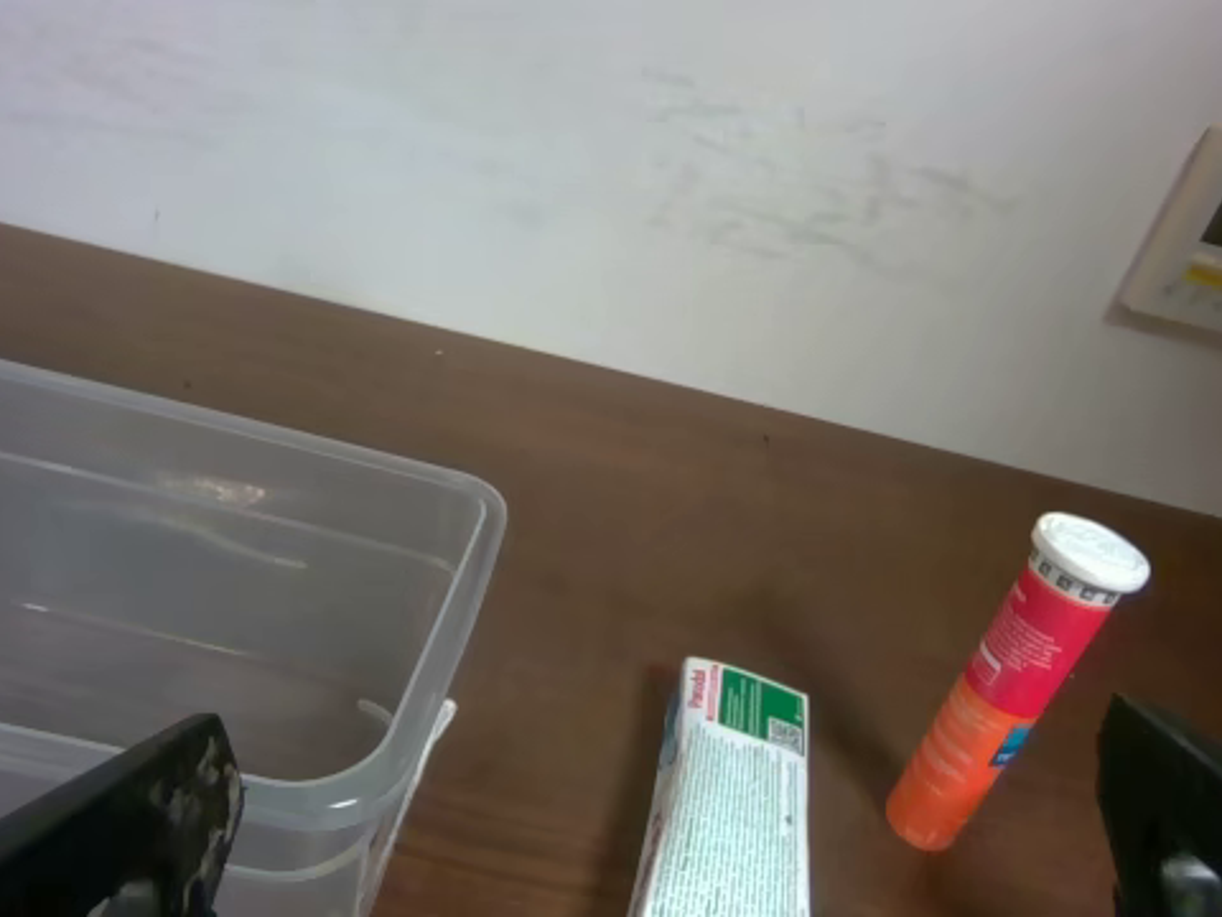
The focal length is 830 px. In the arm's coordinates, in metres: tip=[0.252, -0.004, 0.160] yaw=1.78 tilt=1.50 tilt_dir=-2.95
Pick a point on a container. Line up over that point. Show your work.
Container: at (1085, 571)
Going straight down, the gripper lands: below the picture
Error right in the picture ≈ 0.144 m
Error up in the picture ≈ 0.130 m
Picture right, in the arm's axes = (cos(yaw), sin(yaw)) = (cos(1.78), sin(1.78)) = (-0.208, 0.978)
Picture up, in the arm's axes = (-sin(yaw), cos(yaw)) = (-0.978, -0.208)
Move = error right · picture right + error up · picture up = 0.144 · (-0.208, 0.978) + 0.130 · (-0.978, -0.208) = (-0.157, 0.114) m
Target = tip + move = (0.252, -0.004) + (-0.157, 0.114) = (0.095, 0.110) m
Length of the move = √((-0.157)² + 0.114²) = 0.194 m
Already lined up (within 0.02 m)? 0.194 ≥ 0.02, so no
